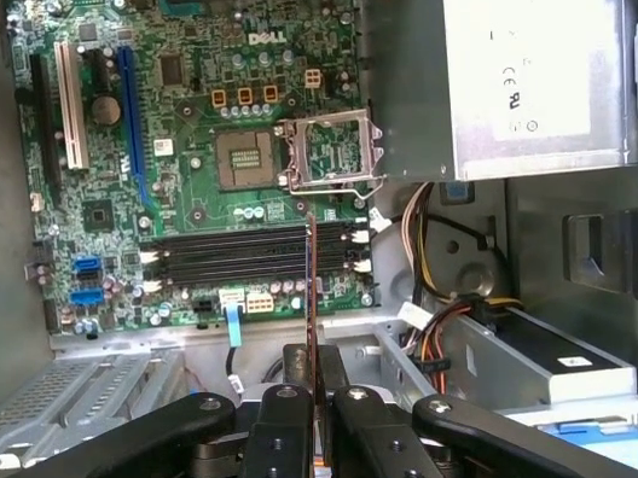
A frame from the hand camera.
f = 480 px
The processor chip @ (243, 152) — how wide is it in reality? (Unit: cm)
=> That'd be about 4.1 cm.
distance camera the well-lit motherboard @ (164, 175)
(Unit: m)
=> 0.346 m or so.
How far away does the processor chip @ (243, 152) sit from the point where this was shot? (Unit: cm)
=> Close to 34.4 cm.
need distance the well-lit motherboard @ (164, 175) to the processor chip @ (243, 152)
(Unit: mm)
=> Estimated: 59 mm.
